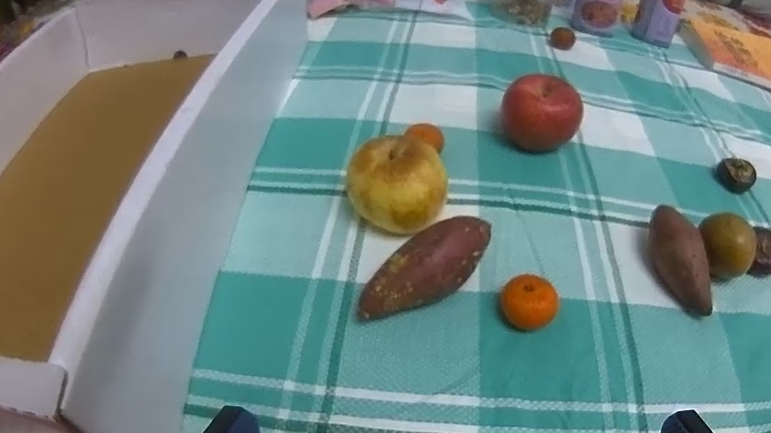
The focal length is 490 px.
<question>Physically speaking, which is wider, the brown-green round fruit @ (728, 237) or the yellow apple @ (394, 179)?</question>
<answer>The yellow apple.</answer>
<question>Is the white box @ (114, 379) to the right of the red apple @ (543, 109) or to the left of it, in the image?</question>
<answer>Left.</answer>
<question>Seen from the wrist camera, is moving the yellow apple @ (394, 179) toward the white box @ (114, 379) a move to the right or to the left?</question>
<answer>Left.</answer>
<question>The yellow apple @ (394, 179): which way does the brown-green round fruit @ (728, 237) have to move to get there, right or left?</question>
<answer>Left.</answer>
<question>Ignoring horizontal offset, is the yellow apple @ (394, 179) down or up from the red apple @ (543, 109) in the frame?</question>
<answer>Down.</answer>
